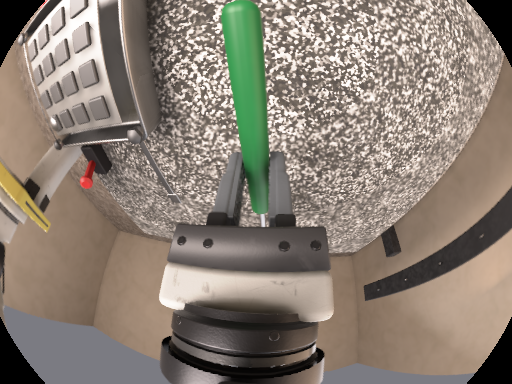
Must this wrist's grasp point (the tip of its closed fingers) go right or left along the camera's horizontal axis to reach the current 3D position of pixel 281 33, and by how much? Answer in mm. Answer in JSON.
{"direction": "right", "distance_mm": 29}

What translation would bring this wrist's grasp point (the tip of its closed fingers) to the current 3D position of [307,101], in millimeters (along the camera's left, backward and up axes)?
(-71, -82, 103)

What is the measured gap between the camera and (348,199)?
37.6 cm

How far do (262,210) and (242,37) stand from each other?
12.8 cm

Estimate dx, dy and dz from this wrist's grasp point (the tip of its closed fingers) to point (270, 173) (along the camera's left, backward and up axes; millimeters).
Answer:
(-8, 22, -13)

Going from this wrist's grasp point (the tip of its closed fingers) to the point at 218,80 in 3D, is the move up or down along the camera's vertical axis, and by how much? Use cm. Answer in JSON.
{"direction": "up", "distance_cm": 12.6}

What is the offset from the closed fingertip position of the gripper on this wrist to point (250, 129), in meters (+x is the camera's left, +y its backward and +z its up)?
(0.004, 0.040, 0.009)

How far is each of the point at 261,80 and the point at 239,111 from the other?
2.0 centimetres

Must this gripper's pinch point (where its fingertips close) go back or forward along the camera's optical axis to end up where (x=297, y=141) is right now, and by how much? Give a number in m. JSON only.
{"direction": "forward", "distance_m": 0.138}

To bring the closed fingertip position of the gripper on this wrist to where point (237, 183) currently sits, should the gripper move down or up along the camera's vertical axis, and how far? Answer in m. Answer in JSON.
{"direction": "down", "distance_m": 0.019}

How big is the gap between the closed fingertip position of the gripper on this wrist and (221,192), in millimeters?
44

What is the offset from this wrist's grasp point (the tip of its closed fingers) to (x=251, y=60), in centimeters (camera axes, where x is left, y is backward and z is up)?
(0.3, 6.8, 3.3)

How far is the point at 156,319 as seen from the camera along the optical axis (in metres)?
2.091

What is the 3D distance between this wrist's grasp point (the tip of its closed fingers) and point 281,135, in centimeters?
15.2

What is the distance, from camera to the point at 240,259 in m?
0.063

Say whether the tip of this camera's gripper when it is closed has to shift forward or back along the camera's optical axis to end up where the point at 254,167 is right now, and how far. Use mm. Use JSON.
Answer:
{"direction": "back", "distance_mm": 18}

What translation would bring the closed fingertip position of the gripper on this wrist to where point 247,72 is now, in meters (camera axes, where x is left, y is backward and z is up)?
(0.005, 0.064, 0.029)

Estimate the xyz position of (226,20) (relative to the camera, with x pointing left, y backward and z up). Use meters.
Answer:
(0.012, -0.045, 0.071)

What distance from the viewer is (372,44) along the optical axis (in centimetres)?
12.5

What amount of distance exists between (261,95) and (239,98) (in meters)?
0.011
